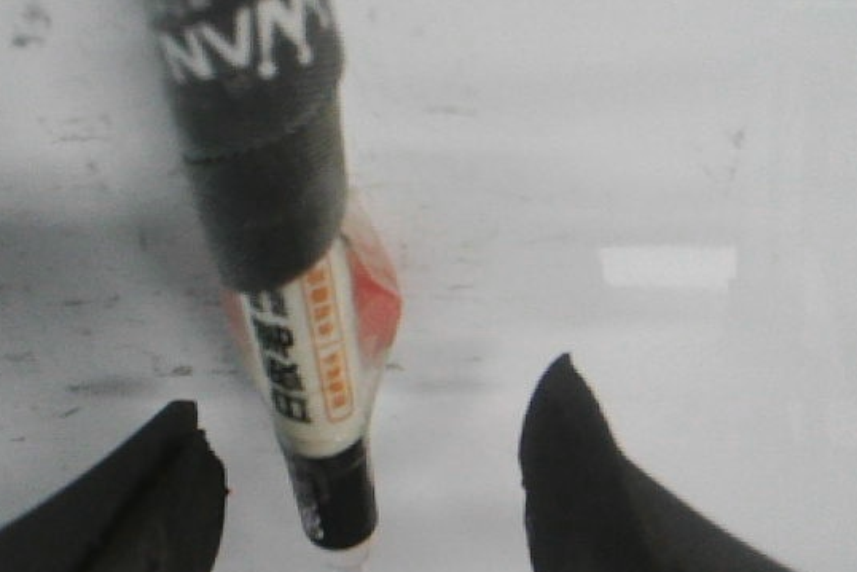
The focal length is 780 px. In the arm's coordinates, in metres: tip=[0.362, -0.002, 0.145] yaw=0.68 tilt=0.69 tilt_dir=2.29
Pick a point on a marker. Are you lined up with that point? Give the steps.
Marker: pixel (238, 8)
Where the gripper would land if lowered straight down: (369, 514)
Offset right in the picture ~ -0.014 m
Offset up in the picture ~ 0.043 m
Picture right, in the arm's axes = (cos(yaw), sin(yaw)) = (cos(0.68), sin(0.68)) = (0.778, 0.629)
Picture up, in the arm's axes = (-sin(yaw), cos(yaw)) = (-0.629, 0.778)
Move = offset right * picture right + offset up * picture up = -0.014 * (0.778, 0.629) + 0.043 * (-0.629, 0.778) = (-0.038, 0.025) m
Goal = tip + move = (0.362, -0.002) + (-0.038, 0.025) = (0.324, 0.023) m
Distance to move = sqrt((-0.038)**2 + 0.025**2) = 0.045 m
Lined up (within 0.02 m)? 0.045 >= 0.02, so no
